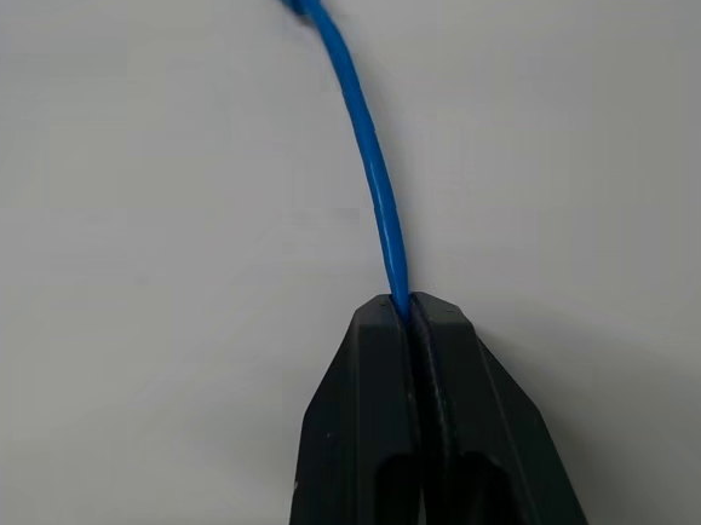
Q1. What's the extra depth of the point at (401, 205) beyond the point at (444, 333)?
A1. around 29mm

Q2. Could you figure out which of the point at (503, 315) and the point at (401, 365) is farther away?
A2. the point at (503, 315)

Q3. please estimate depth for the point at (558, 473)
A3. around 60mm

Q4. If I'm looking through this camera, how far away is the point at (409, 229)?
A4. around 102mm

